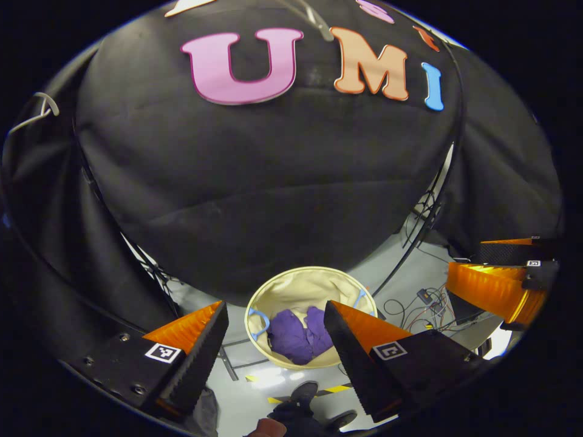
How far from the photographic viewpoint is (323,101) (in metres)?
0.414

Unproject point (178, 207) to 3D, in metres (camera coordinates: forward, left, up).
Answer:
(0.473, 0.313, 0.035)

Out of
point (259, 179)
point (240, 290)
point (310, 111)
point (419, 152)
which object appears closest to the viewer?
point (310, 111)

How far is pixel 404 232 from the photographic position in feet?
4.415

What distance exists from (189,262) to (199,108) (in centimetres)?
55.4

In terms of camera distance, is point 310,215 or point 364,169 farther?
point 310,215

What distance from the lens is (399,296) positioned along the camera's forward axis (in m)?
0.941

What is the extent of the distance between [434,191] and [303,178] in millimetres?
1107

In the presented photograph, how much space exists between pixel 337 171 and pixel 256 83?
36.5 centimetres

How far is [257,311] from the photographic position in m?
0.525

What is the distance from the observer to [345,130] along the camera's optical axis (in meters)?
0.483

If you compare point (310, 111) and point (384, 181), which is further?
point (384, 181)

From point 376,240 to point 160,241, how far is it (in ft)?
2.985

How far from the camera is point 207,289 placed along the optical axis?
0.721 m

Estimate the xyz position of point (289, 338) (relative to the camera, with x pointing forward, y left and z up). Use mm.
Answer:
(625, -6, -536)

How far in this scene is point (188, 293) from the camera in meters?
0.946

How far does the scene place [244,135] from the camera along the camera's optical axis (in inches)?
16.77

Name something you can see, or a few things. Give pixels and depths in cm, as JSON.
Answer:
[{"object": "purple clothes", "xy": [299, 335], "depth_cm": 63.8}, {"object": "laundry hamper", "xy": [311, 286], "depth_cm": 65.7}]
